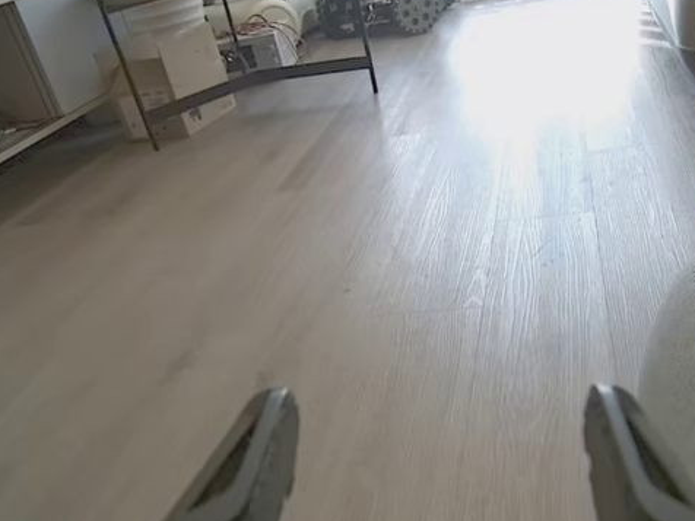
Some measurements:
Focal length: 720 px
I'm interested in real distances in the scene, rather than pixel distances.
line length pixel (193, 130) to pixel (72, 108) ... 0.37 m
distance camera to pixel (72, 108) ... 2.34 m
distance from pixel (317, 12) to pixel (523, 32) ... 1.25 m
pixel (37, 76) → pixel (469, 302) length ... 1.66 m
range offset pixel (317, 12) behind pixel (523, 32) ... 0.89 m
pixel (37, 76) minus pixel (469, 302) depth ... 1.11 m
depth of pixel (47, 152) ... 2.75 m
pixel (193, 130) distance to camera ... 2.51 m
